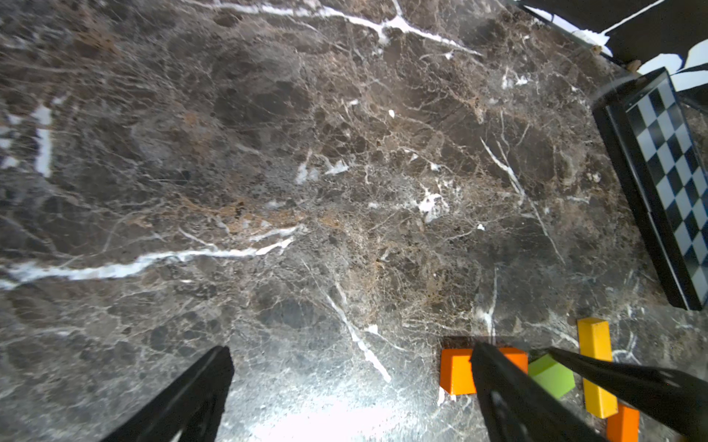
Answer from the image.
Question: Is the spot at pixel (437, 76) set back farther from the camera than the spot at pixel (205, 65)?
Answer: Yes

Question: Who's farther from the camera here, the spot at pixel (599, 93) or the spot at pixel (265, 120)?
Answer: The spot at pixel (599, 93)

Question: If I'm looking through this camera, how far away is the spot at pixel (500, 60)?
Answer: 10.9 inches

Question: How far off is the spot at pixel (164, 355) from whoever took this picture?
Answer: 6.0 inches

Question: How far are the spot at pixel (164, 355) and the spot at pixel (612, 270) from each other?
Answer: 18.6 inches

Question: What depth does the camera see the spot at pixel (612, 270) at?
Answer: 12.3 inches

